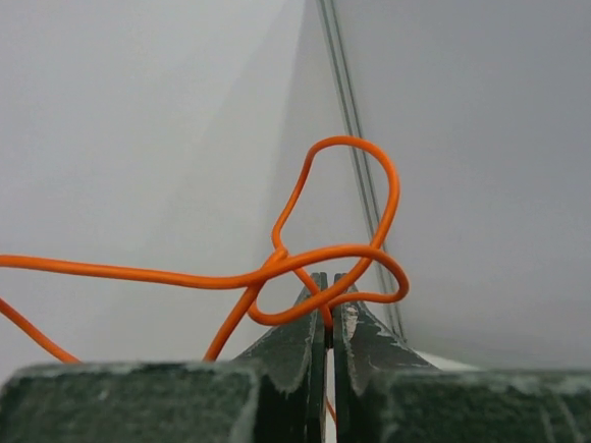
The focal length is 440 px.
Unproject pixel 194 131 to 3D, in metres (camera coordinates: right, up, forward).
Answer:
(-0.163, 0.146, 0.735)

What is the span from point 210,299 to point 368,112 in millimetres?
527

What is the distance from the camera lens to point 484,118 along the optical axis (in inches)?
31.47

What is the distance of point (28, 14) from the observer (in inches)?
22.33

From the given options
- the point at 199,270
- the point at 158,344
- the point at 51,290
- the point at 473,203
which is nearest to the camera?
the point at 51,290

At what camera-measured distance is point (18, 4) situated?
559mm

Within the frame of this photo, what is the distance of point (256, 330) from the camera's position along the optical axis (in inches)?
33.19

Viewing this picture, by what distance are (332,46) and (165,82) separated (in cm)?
41.9

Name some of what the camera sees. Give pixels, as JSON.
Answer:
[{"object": "single orange cable", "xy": [278, 259]}]

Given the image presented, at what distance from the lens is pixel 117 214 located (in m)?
0.66

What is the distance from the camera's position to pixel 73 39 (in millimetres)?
603

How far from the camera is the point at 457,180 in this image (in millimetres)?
890

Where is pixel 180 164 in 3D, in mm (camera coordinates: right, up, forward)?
(-180, 91, 721)

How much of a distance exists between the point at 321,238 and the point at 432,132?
323 mm

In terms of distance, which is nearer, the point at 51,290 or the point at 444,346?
the point at 51,290

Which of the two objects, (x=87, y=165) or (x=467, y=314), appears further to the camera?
(x=467, y=314)

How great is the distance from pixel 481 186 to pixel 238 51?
53.0cm

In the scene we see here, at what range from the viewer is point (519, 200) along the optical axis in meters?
0.81
